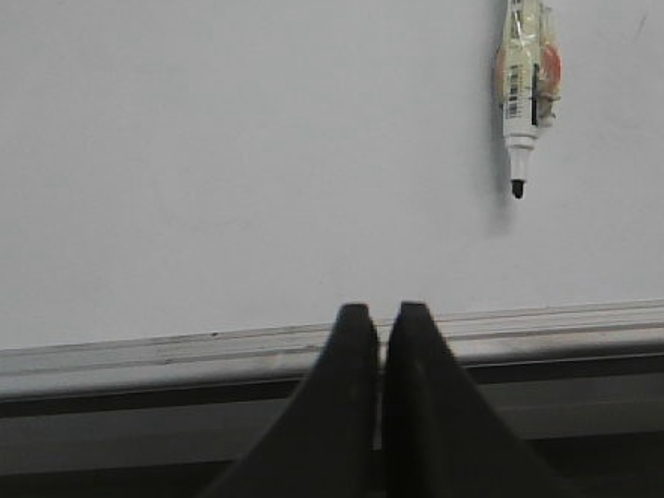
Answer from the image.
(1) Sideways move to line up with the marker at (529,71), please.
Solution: 0.067 m right
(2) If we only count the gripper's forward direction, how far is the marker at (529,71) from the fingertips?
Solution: 0.212 m
